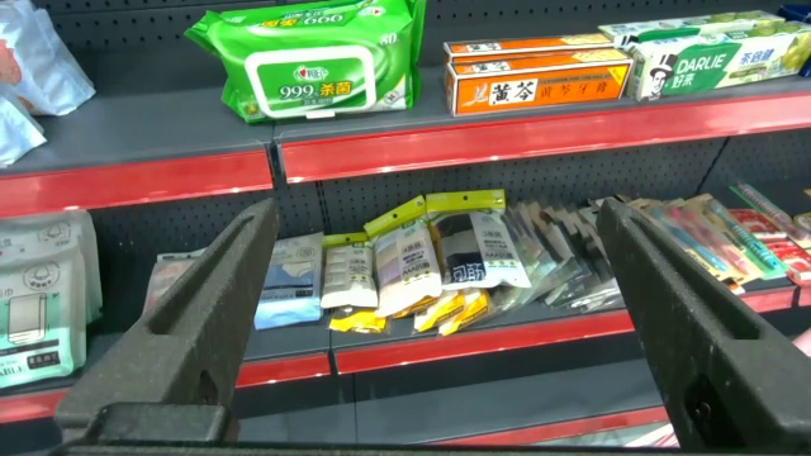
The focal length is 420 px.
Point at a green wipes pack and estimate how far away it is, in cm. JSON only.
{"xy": [319, 57], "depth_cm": 37.8}
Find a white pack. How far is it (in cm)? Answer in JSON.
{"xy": [350, 290], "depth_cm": 73.8}
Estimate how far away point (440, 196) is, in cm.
82.8
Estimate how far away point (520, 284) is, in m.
0.679
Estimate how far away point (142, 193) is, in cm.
42.1
